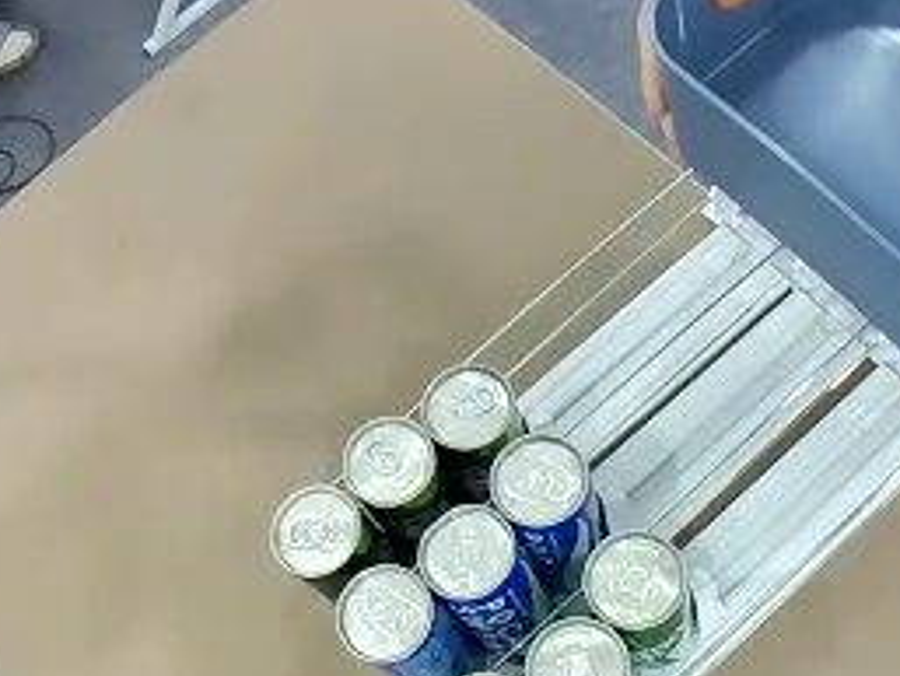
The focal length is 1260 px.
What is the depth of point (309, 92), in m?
0.93
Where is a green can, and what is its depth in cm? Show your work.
Location: (635, 579)
Edge pixels: (586, 598), (691, 598)
Size in the image = 691 - 586 = 105 px
Physical size ~ 5.2 cm
Depth = focal length * physical size / size in the image = 1260 * 5.2 / 105 = 62.4 cm
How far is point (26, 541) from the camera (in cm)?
84.0
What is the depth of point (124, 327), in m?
0.88
